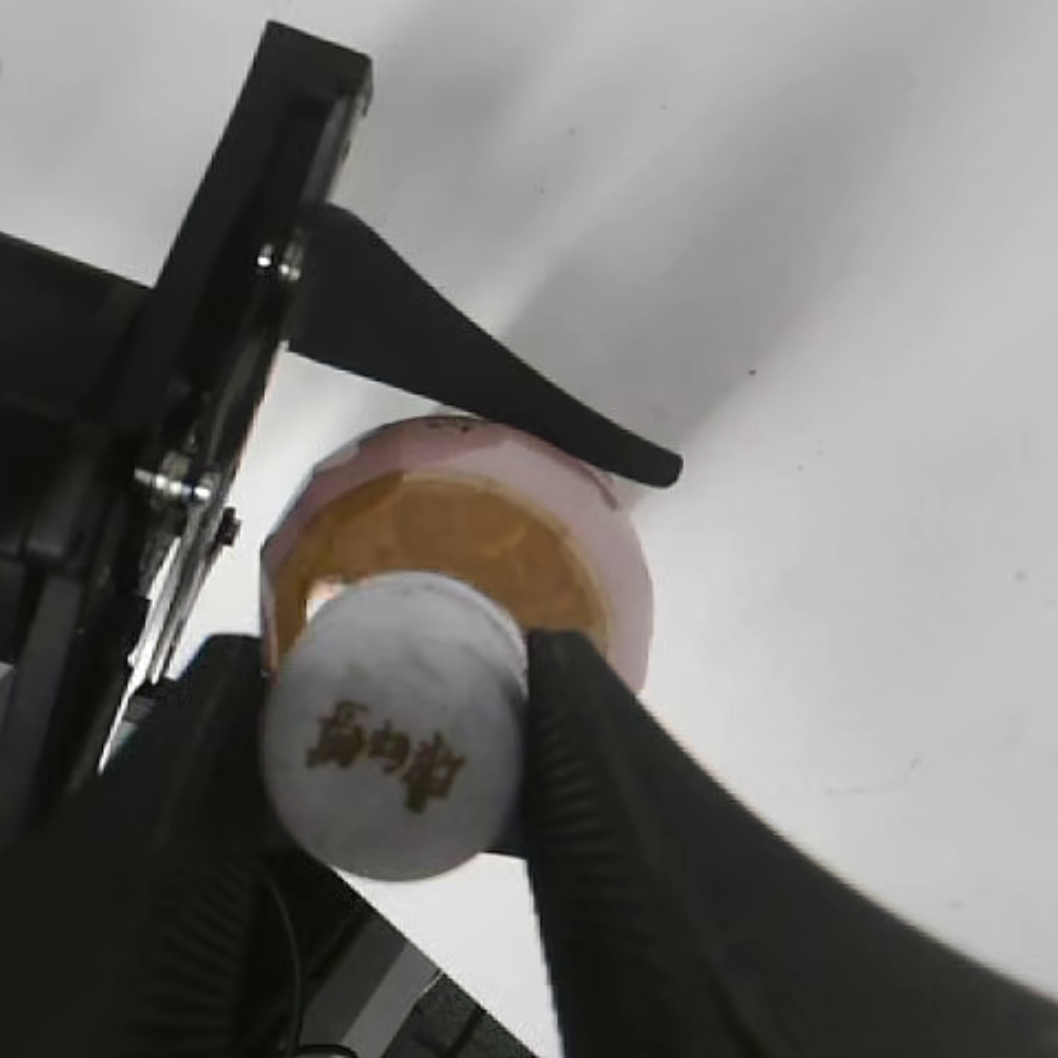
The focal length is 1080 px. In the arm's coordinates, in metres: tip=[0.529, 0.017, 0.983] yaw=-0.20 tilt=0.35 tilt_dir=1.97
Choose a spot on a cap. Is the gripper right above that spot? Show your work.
Cap: pixel (393, 757)
Going straight down, the gripper lands at: (398, 715)
Offset right in the picture ≈ 0.002 m
Offset up in the picture ≈ -0.001 m
Picture right, in the arm's axes = (cos(yaw), sin(yaw)) = (cos(-0.20), sin(-0.20)) = (0.980, -0.199)
Picture up, in the arm's axes = (-sin(yaw), cos(yaw)) = (0.199, 0.980)
Move = offset right × picture right + offset up × picture up = 0.002 × (0.980, -0.199) + (-0.001) × (0.199, 0.980) = (0.002, -0.001) m
Target = tip + move = (0.529, 0.017) + (0.002, -0.001) = (0.531, 0.016) m
Length of the move = √(0.002² + (-0.001)²) = 0.002 m
Lined up (within 0.02 m)? 0.002 < 0.02, so yes
